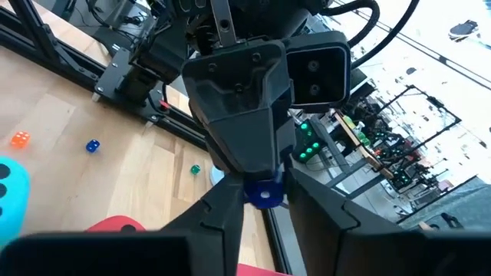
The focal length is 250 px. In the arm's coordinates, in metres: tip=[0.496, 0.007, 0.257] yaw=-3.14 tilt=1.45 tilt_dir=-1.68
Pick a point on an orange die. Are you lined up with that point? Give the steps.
Orange die: pixel (21, 138)
Spot straight below the gripper: (268, 178)
Error right in the picture ≈ -0.164 m
Error up in the picture ≈ 0.180 m
Picture right, in the arm's axes = (cos(yaw), sin(yaw)) = (cos(-3.14), sin(-3.14)) = (-1.000, -0.002)
Picture up, in the arm's axes = (-sin(yaw), cos(yaw)) = (0.002, -1.000)
Move = error right · picture right + error up · picture up = -0.164 · (-1.000, -0.002) + 0.180 · (0.002, -1.000) = (0.164, -0.180) m
Target = tip + move = (0.496, 0.007) + (0.164, -0.180) = (0.660, -0.173) m
Length of the move = √(0.164² + (-0.180)²) = 0.244 m
Lined up (within 0.02 m)? 0.244 ≥ 0.02, so no
